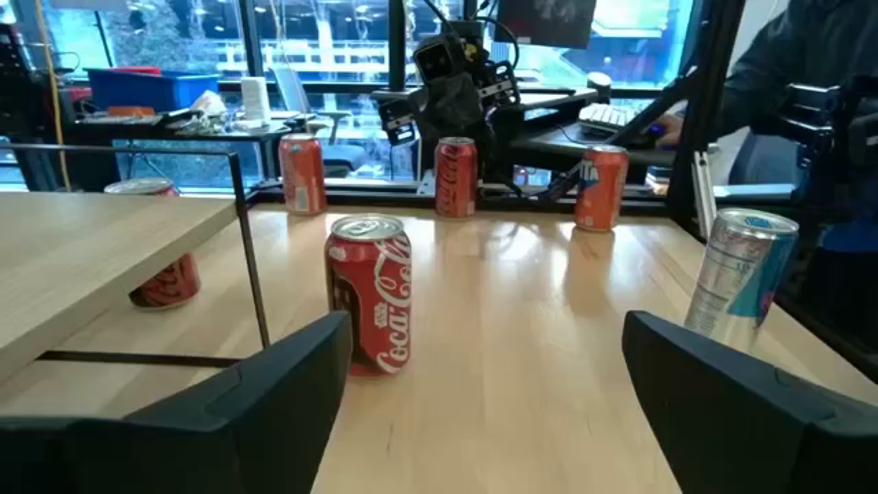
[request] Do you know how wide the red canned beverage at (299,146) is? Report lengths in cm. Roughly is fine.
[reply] 6
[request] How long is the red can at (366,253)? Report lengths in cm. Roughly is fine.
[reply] 13
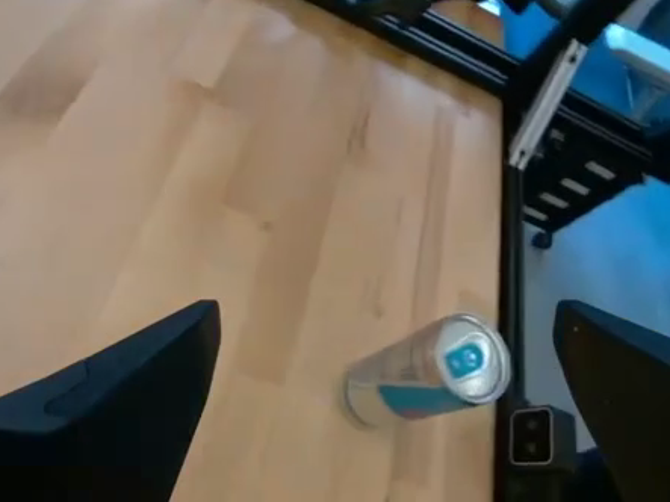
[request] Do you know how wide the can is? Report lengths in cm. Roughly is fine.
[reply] 5
